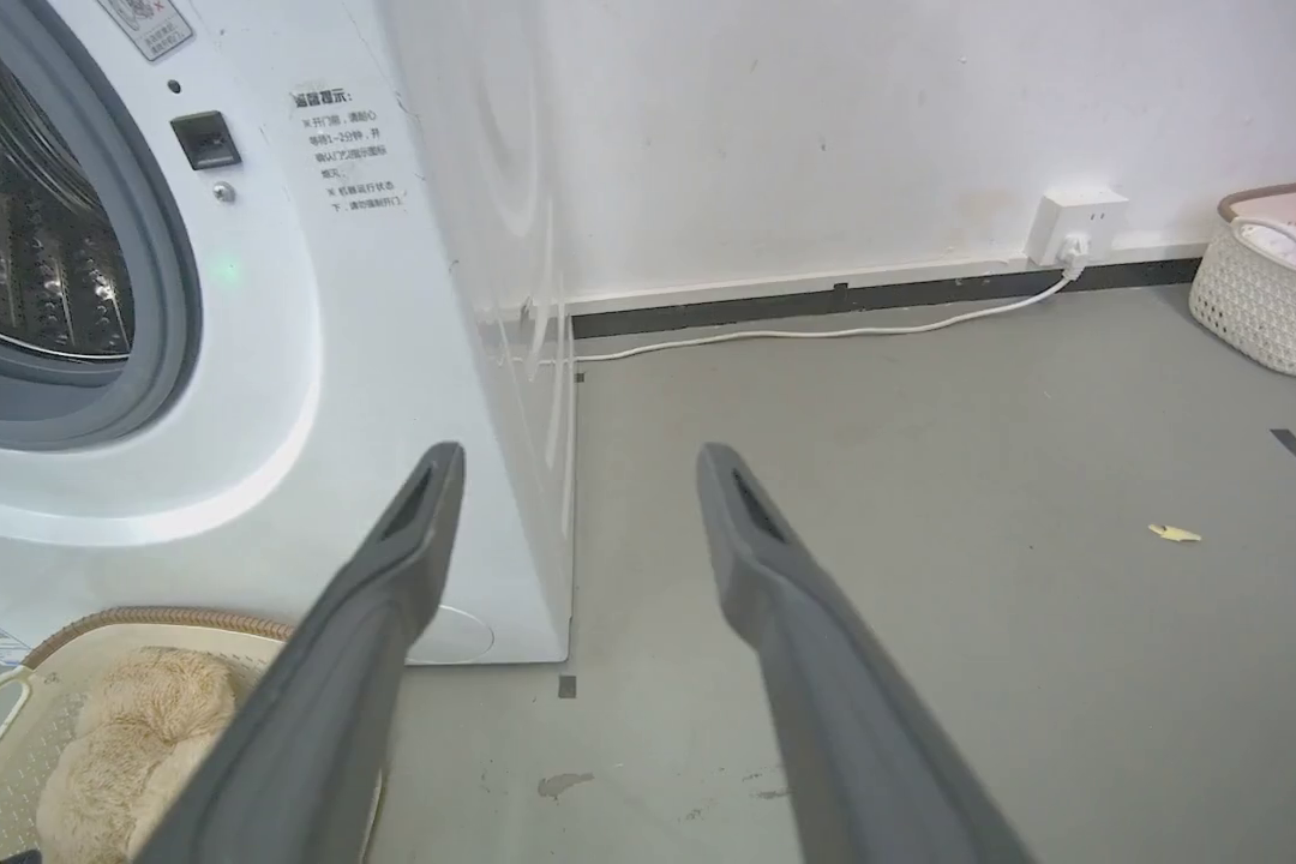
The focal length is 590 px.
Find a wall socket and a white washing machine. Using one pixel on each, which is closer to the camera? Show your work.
Wall socket: pixel (1077, 211), depth ≈ 73.4 cm
White washing machine: pixel (180, 256), depth ≈ 28.8 cm
Compare the depths: 28.8 < 73.4
Closer: white washing machine
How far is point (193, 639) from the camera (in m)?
0.48
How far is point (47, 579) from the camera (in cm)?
46.4
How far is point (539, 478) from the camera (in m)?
0.45
